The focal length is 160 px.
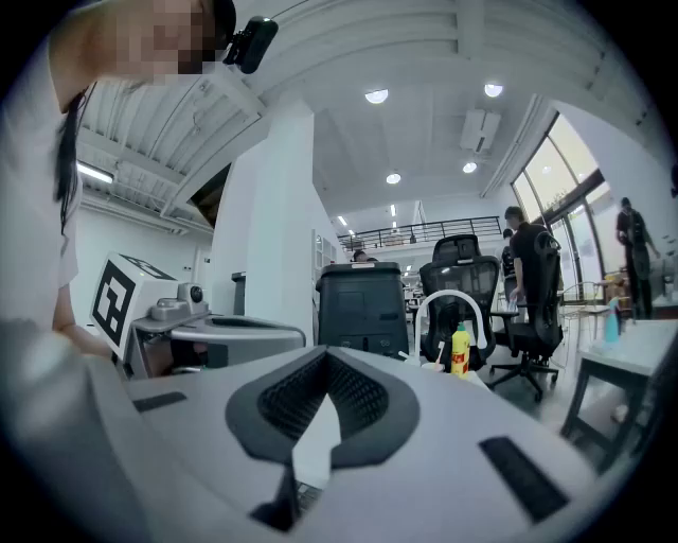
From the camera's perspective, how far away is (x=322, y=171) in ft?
15.409

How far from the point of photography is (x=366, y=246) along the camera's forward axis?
5.733 m

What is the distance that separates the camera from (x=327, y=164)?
4491mm

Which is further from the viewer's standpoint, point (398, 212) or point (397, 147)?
point (398, 212)

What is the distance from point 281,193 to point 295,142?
15.06 inches

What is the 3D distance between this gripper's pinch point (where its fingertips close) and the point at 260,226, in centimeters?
66.3

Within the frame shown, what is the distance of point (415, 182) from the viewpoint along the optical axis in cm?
496.7

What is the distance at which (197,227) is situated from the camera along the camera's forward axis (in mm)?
2487

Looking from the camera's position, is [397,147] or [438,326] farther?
[397,147]

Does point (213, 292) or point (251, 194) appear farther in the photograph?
point (251, 194)

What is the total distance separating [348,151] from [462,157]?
12.161ft

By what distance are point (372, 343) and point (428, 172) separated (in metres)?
6.111

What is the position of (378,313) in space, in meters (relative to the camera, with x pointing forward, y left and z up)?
(0.871, -0.256, -0.240)

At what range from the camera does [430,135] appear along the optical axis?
3.201 m

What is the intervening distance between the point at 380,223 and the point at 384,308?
5.761 metres

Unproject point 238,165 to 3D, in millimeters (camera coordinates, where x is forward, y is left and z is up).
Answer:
(1311, 956, 1063)

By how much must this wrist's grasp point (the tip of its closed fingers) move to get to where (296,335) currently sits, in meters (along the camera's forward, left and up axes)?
(0.013, 0.022, 0.002)

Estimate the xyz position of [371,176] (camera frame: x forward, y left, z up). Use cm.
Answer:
(489.7, -128.4, 320.2)

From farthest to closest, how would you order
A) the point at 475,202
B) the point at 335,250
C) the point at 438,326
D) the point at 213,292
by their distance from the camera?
the point at 475,202
the point at 335,250
the point at 213,292
the point at 438,326

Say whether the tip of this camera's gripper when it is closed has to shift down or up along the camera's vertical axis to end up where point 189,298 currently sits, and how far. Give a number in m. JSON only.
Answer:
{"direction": "up", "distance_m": 0.026}

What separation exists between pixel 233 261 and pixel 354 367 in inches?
54.56

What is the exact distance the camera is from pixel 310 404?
0.289ft

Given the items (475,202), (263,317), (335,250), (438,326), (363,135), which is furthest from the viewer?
(475,202)

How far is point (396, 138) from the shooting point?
353.3 centimetres

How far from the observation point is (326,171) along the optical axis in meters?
4.703

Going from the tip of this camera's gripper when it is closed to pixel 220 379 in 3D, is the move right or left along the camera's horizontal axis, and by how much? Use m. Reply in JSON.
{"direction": "left", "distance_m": 0.044}

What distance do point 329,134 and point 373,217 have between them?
331.4cm
